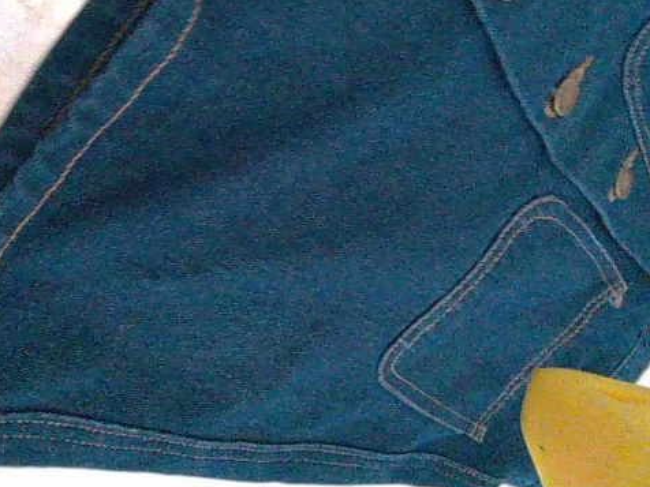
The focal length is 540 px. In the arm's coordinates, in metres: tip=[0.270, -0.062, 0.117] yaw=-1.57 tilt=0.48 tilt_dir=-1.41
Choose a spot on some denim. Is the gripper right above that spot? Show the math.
Denim: pixel (280, 231)
Going straight down, the gripper lands at: (115, 204)
Offset right in the image ≈ 0.060 m
Offset up in the image ≈ -0.022 m
Image right, in the arm's axes = (cos(yaw), sin(yaw)) = (cos(-1.57), sin(-1.57)) = (0.001, -1.000)
Image up, in the arm's axes = (-sin(yaw), cos(yaw)) = (1.000, 0.001)
Move = offset right · image right + offset up · image up = 0.060 · (0.001, -1.000) + (-0.022) · (1.000, 0.001) = (-0.022, -0.060) m
Target = tip + move = (0.270, -0.062) + (-0.022, -0.060) = (0.248, -0.122) m
Length of the move = √((-0.022)² + (-0.060)²) = 0.064 m
Lined up (within 0.02 m)? 0.064 ≥ 0.02, so no
